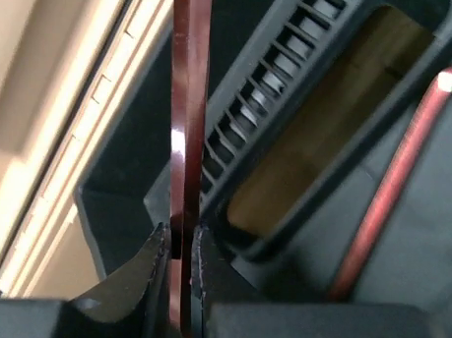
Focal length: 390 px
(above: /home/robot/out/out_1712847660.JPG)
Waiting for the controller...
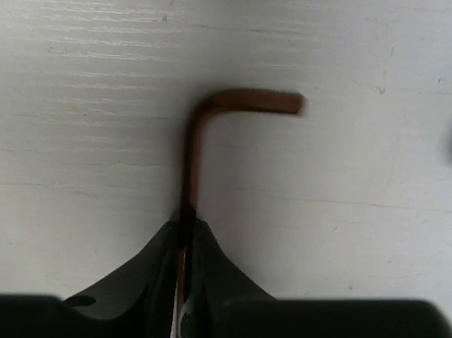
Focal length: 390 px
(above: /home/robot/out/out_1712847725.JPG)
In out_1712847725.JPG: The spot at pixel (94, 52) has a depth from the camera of 0.109m.
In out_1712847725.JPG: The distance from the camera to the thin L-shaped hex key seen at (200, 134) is 0.125m.
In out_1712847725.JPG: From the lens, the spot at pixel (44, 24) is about 0.104m away.
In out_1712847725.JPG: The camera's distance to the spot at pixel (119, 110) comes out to 0.119m.
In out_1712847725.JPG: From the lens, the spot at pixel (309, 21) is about 0.107m away.
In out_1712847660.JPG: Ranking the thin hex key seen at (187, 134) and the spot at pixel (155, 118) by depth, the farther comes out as the spot at pixel (155, 118).
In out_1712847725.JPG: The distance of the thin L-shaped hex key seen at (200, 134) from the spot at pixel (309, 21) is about 0.046m.
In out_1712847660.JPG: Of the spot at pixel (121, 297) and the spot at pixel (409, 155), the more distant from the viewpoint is the spot at pixel (409, 155).
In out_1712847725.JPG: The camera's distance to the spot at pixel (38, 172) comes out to 0.130m.
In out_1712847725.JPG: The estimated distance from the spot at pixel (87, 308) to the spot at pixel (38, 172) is 0.078m.
